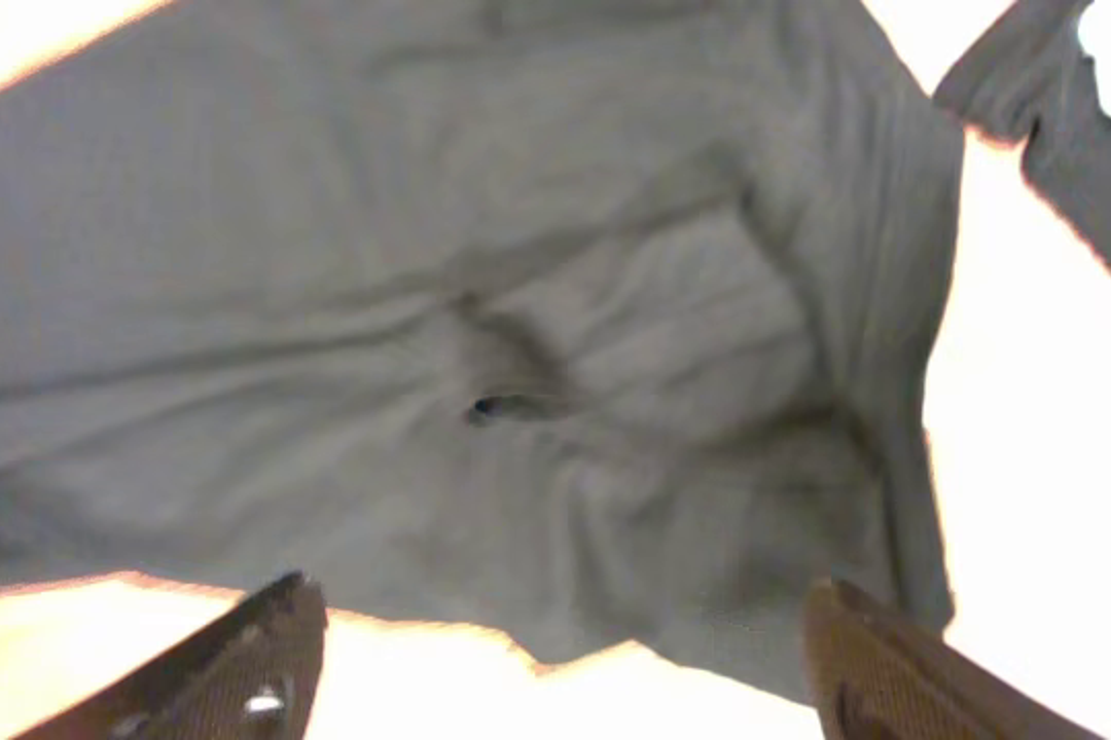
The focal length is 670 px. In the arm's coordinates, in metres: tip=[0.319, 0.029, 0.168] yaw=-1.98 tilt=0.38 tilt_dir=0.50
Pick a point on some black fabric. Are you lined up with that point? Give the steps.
Black fabric: at (428, 294)
Spot straight below the gripper: (701, 369)
Gap right in the image ≈ -0.119 m
Gap up in the image ≈ 0.026 m
Image right, in the arm's axes = (cos(yaw), sin(yaw)) = (cos(-1.98), sin(-1.98)) = (-0.398, -0.917)
Image up, in the arm's axes = (-sin(yaw), cos(yaw)) = (0.917, -0.398)
Move = gap right * image right + gap up * image up = -0.119 * (-0.398, -0.917) + 0.026 * (0.917, -0.398) = (0.071, 0.099) m
Target = tip + move = (0.319, 0.029) + (0.071, 0.099) = (0.390, 0.128) m
Distance to move = sqrt(0.071^2 + 0.099^2) = 0.122 m
Lined up (within 0.02 m)? 0.122 >= 0.02, so no
